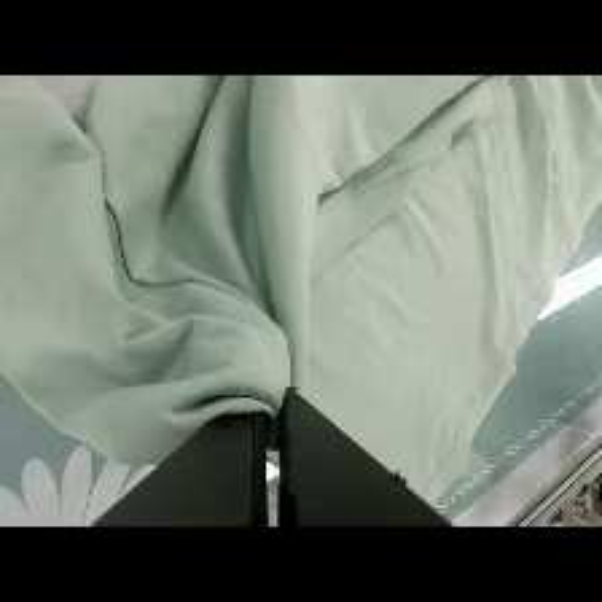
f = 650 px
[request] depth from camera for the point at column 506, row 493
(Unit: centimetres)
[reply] 53.4
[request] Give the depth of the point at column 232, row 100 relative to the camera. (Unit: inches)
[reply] 10.9
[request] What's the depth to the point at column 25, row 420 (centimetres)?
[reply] 27.1
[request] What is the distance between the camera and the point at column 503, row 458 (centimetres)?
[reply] 52.5
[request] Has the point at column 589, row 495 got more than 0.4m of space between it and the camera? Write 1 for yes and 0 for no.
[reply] 1
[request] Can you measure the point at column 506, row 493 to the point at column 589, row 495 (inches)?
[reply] 5.2
